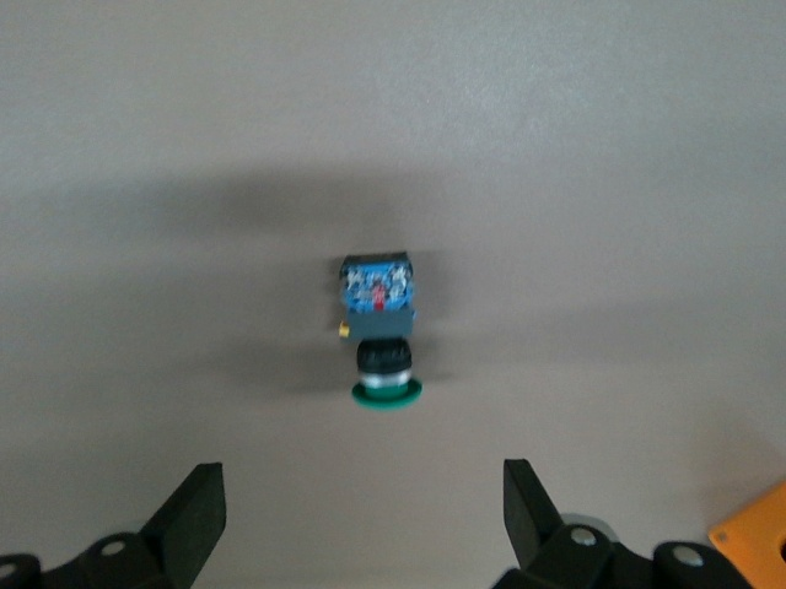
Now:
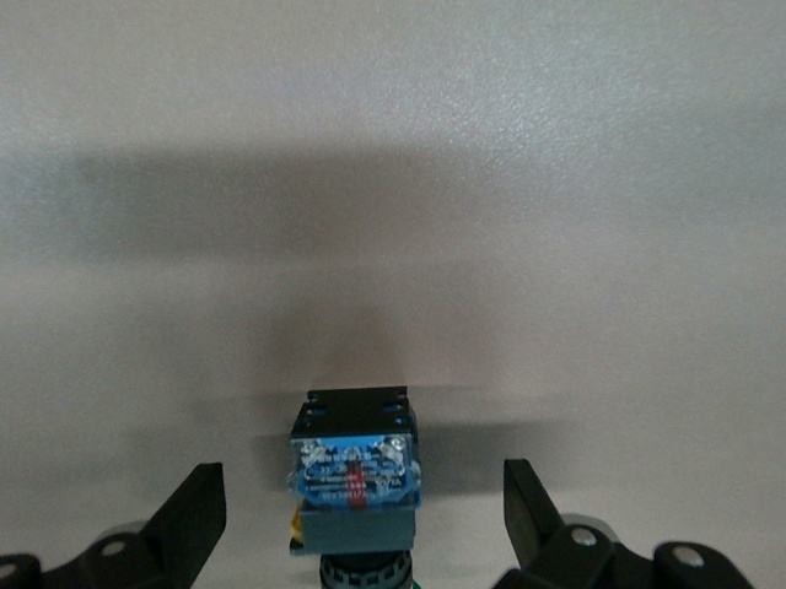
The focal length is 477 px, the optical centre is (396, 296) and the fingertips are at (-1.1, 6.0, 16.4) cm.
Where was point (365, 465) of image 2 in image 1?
[383, 283]
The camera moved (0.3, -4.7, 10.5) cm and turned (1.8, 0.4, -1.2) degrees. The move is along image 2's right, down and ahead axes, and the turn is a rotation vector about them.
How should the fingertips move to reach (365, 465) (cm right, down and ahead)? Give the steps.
In image 1: (383, 283)
Lens distortion: small
Corrected for the turn = (383, 283) rotated by (-1.8, -0.4, 1.2) degrees = (380, 298)
Parallax in y = 298 - 465 = -167 px
Pixels from centre = 298 - 296 = 2 px
Depth = (focal length * move down - pixels from centre * move ahead) / parallax = (477 * (-4.7) - 2 * 10.5) / (-167) = (-2241.9 - 21) / (-167) = -2262.9 / (-167) = 13.6 cm
Right of the camera = (x - centre x) * depth / focal length = (365 - 396) * 13.6 / 477 = -0.9 cm
Down from the camera = (y - centre y) * depth / focal length = (465 - 296) * 13.6 / 477 = 4.8 cm
From the fingertips = (right, down, depth) - fingertips = (-0.9, 4.8, 13.6) - (-1.1, 6.0, 16.4) = (0.2, -1.2, -2.8) cm
Between the fingers? maybe
